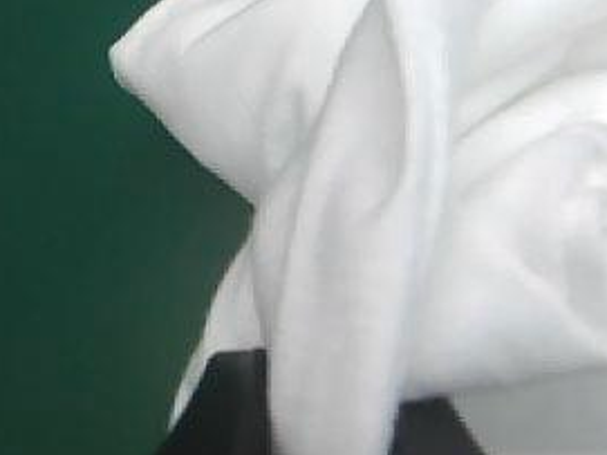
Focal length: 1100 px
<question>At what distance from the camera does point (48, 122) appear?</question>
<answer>40.1cm</answer>
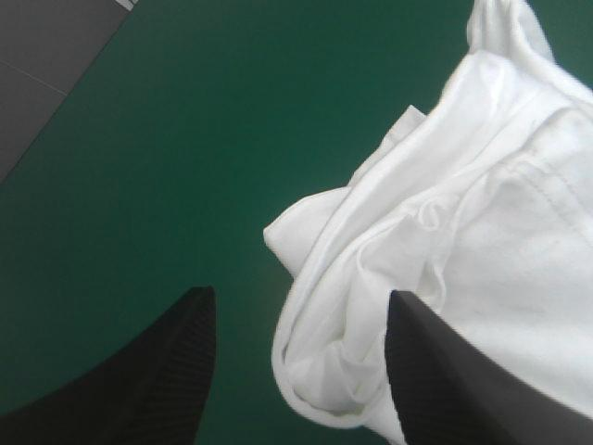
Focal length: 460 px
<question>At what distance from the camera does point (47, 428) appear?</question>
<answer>6.1cm</answer>
